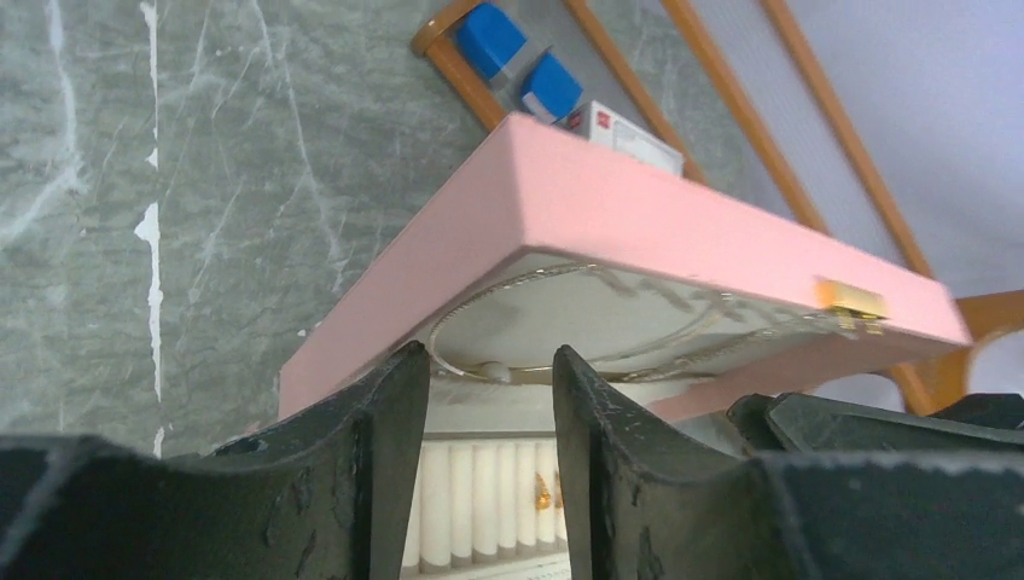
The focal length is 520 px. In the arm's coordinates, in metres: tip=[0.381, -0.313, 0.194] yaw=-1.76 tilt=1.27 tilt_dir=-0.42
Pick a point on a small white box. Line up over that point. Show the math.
Small white box: at (622, 133)
Going straight down, the gripper lands at: (305, 401)
Error right in the image ≈ 0.201 m
Error up in the image ≈ 0.220 m
Image right, in the arm's axes = (cos(yaw), sin(yaw)) = (cos(-1.76), sin(-1.76)) = (-0.188, -0.982)
Image up, in the arm's axes = (-sin(yaw), cos(yaw)) = (0.982, -0.188)
Move = error right × image right + error up × image up = 0.201 × (-0.188, -0.982) + 0.220 × (0.982, -0.188) = (0.178, -0.239) m
Goal = tip + move = (0.381, -0.313) + (0.178, -0.239) = (0.559, -0.552) m
Distance to move = √(0.178² + (-0.239)²) = 0.298 m
Lined up already (within 0.02 m)? 0.298 ≥ 0.02, so no
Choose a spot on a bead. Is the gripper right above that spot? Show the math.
Bead: at (489, 371)
Going straight down, the gripper lands at: (305, 401)
Error right in the image ≈ 0.037 m
Error up in the image ≈ 0.005 m
Image right, in the arm's axes = (cos(yaw), sin(yaw)) = (cos(-1.76), sin(-1.76)) = (-0.188, -0.982)
Image up, in the arm's axes = (-sin(yaw), cos(yaw)) = (0.982, -0.188)
Move = error right × image right + error up × image up = 0.037 × (-0.188, -0.982) + 0.005 × (0.982, -0.188) = (-0.002, -0.037) m
Goal = tip + move = (0.381, -0.313) + (-0.002, -0.037) = (0.379, -0.350) m
Distance to move = √((-0.002)² + (-0.037)²) = 0.037 m
Lined up (within 0.02 m)? 0.037 ≥ 0.02, so no
